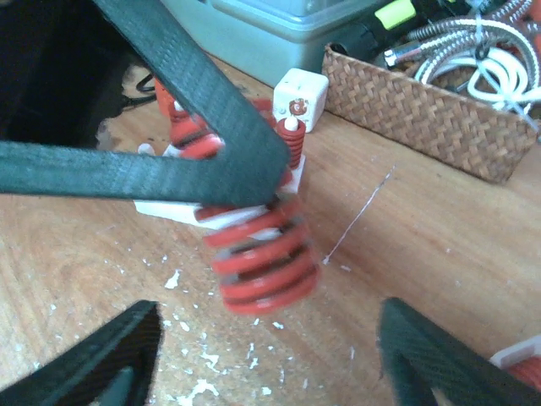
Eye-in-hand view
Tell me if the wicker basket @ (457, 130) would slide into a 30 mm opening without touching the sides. Nope
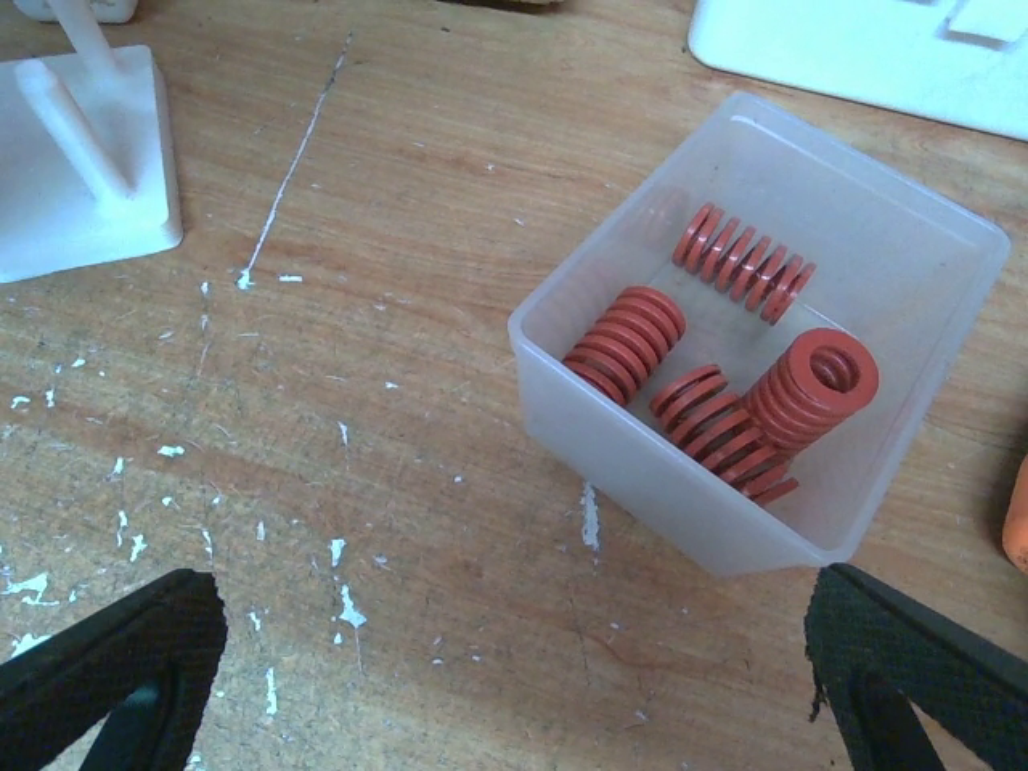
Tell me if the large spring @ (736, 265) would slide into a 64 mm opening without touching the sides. Yep
